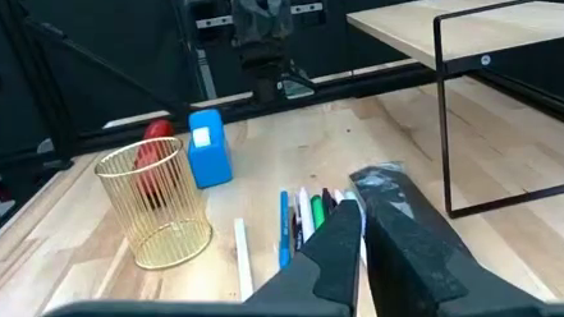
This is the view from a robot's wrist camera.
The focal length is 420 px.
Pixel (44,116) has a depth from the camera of 72.9 centimeters.
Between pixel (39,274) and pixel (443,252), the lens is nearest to pixel (443,252).
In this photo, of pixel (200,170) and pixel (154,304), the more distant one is pixel (200,170).
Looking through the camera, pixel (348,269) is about 6.7 centimeters away.
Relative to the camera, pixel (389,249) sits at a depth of 7.9 centimeters.
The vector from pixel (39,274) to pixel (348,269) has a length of 47.0 centimeters.
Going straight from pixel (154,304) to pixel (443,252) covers 5.3 centimeters.
